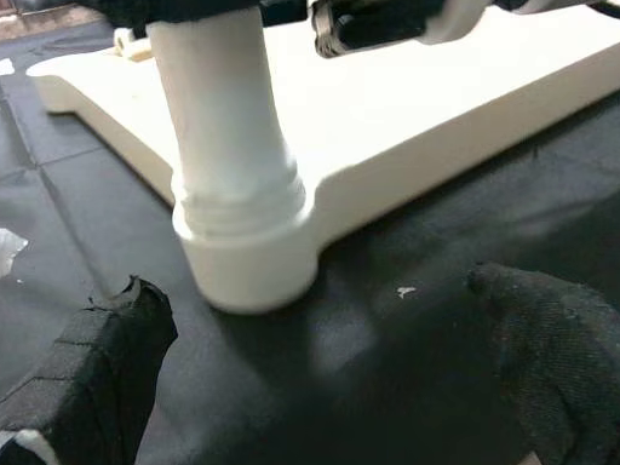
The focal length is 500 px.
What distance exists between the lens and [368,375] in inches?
6.67

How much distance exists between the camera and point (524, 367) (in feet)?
0.287

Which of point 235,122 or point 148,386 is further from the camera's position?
point 235,122

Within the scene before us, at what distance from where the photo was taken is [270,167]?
0.167m

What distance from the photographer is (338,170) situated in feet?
0.669

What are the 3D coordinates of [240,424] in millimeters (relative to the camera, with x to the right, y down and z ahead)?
(-22, 62, 156)

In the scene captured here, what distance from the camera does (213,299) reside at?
19.6 centimetres

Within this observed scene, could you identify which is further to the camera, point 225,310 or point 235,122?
point 225,310

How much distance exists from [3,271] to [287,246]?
15.6 centimetres

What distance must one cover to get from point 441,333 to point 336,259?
5.6 centimetres

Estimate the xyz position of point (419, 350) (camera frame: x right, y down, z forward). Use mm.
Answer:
(39, 43, 178)

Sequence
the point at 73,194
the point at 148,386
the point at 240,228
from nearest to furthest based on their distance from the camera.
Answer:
the point at 148,386 < the point at 240,228 < the point at 73,194

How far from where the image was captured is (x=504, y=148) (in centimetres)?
27.5

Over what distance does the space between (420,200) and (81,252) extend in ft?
0.568

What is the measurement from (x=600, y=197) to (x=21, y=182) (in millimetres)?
342

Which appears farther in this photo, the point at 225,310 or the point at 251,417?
the point at 225,310

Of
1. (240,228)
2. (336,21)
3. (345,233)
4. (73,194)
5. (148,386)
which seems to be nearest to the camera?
(148,386)

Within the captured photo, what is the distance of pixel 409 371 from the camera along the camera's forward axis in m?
0.175

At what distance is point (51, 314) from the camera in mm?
208

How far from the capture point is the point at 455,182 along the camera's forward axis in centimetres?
25.7

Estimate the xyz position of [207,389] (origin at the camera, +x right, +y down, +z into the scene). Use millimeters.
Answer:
(-35, 54, 167)

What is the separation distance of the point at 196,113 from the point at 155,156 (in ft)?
0.424

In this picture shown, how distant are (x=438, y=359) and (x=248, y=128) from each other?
0.105 m
